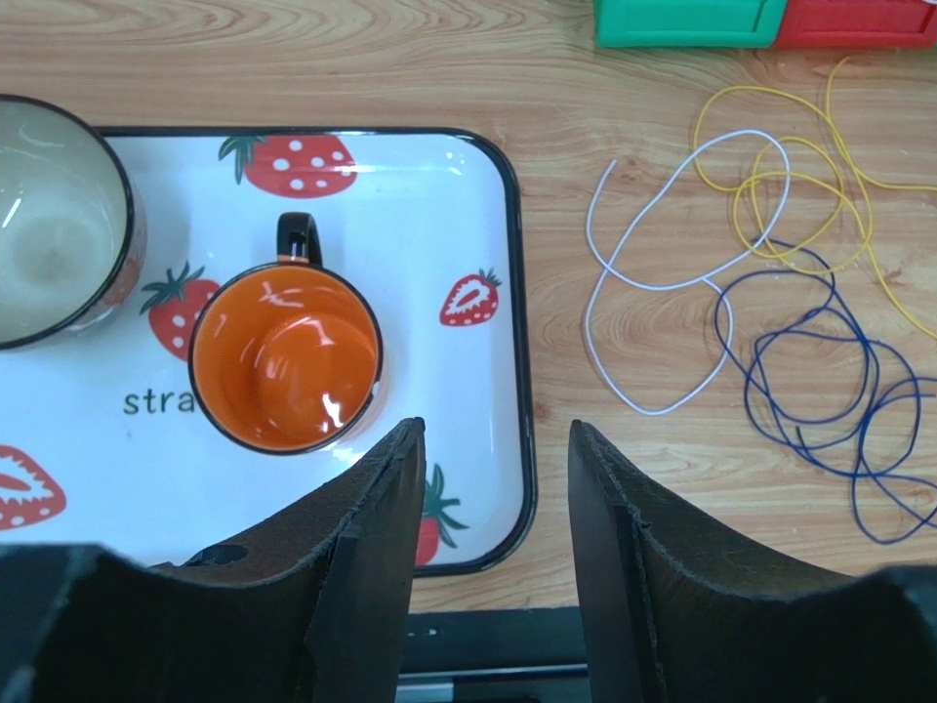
[request] Of two statements, 'the strawberry-print tray at (50, 442) is left of the centre' and 'the strawberry-print tray at (50, 442) is right of the centre', which is false, the second or the first?
[reply] The second.
[request] With pixel columns counted from the left edge, is the strawberry-print tray at (50, 442)'s column minus the centre column positive or negative?
[reply] Negative.
